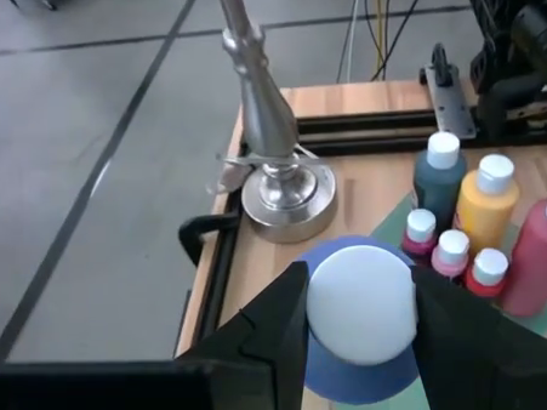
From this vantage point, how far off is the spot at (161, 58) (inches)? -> 102.2
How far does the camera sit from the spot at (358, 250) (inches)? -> 3.8
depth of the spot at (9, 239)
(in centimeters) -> 185.5
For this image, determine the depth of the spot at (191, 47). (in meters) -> 2.621
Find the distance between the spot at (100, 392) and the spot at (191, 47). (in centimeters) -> 282.5
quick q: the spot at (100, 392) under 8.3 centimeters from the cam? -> Yes
